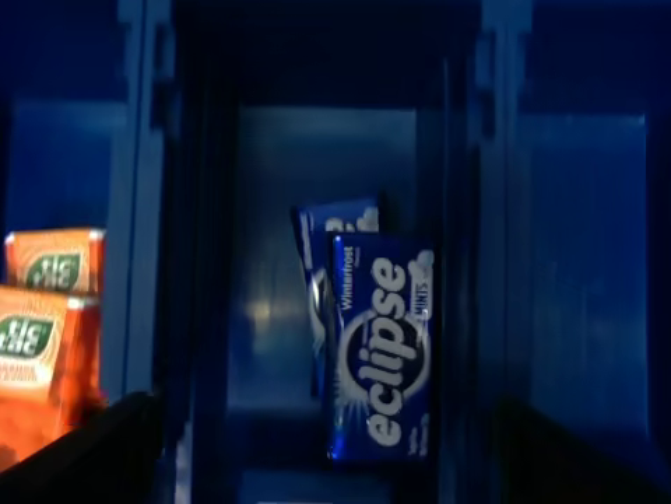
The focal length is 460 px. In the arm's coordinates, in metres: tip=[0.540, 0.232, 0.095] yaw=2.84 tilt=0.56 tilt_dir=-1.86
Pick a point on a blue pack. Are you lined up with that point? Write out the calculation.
Blue pack: at (380, 319)
Where the gripper would land: (333, 358)
Gap right in the image: about 0.015 m
Gap up in the image: about 0.014 m
Image right, in the arm's axes = (cos(yaw), sin(yaw)) = (cos(2.84), sin(2.84)) = (-0.955, 0.297)
Image up, in the arm's axes = (-sin(yaw), cos(yaw)) = (-0.297, -0.955)
Move = gap right * image right + gap up * image up = 0.015 * (-0.955, 0.297) + 0.014 * (-0.297, -0.955) = (-0.018, -0.009) m
New position = tip + move = (0.540, 0.232) + (-0.018, -0.009) = (0.522, 0.223) m
Distance to move = sqrt((-0.018)^2 + (-0.009)^2) = 0.02012 m
Lined up (within 0.02 m)? 0.02012 >= 0.02, so no
